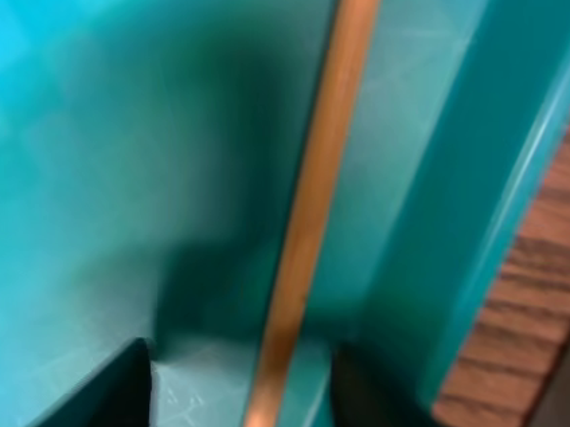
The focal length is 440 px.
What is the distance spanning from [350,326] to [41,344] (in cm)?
7.4

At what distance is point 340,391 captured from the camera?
8.5 cm

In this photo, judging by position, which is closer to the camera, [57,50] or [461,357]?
[57,50]

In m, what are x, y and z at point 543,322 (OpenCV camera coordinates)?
(0.060, 0.026, 0.109)

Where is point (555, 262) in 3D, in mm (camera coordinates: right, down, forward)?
(61, 11, 106)

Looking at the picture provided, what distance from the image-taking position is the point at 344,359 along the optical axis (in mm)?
86

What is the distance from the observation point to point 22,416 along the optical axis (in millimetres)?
104

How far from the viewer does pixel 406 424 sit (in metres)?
0.062

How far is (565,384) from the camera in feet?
0.353

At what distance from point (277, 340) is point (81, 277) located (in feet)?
0.157

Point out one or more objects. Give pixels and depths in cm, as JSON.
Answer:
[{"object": "chopstick", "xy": [317, 194], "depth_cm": 9.5}]

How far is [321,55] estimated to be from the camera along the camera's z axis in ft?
0.300

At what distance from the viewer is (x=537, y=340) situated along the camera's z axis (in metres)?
0.109

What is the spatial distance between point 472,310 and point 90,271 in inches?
3.23

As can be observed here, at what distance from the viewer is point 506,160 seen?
8.4 centimetres

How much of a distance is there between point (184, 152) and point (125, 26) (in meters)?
0.029
